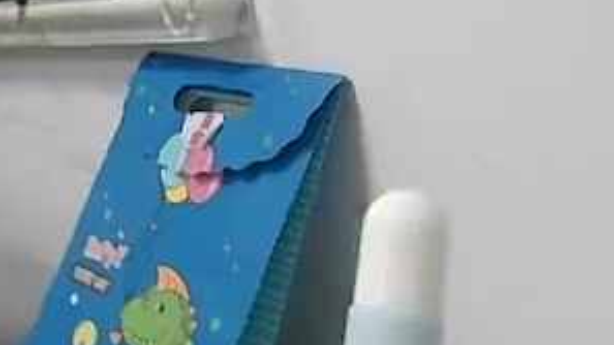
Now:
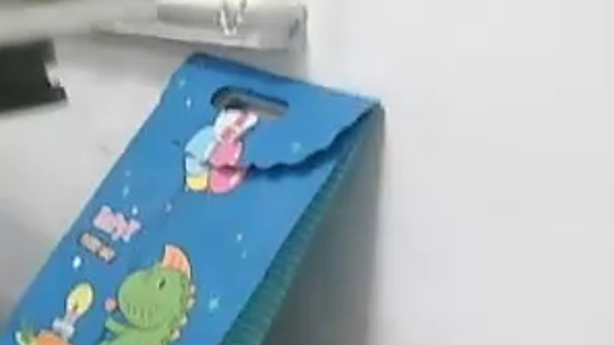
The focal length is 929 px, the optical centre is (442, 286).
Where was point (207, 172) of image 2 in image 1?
[184, 182]
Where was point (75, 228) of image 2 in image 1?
[66, 262]
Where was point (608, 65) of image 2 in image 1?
out of view
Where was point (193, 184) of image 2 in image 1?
[173, 197]
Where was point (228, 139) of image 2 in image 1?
[198, 144]
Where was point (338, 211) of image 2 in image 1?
[326, 197]
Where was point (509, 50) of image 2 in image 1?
[470, 0]
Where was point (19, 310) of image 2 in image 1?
out of view
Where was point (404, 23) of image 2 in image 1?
out of view
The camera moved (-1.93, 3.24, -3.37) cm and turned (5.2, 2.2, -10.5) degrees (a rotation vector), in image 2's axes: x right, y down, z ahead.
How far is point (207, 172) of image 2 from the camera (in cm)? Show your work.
Same point in image 1: (184, 182)
Lens distortion: small
Corrected for the turn = (184, 182) rotated by (-5.2, -2.2, 10.5) degrees = (163, 217)
Disparity in y = 217 − 172 = 45 px
Pixels from centre = 217 − 286 = -69 px
Depth = (focal length × move down − pixels from centre × move ahead) ÷ disparity = (929 × 3.24 − (-69) × (-3.37)) ÷ 45 = (3009.96 − 232.53) ÷ 45 = 2777.43 ÷ 45 = 61.7 cm
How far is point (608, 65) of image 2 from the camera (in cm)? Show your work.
Same point in image 1: out of view, so can't triangulate
Depth by eye ≈ 48.1 cm
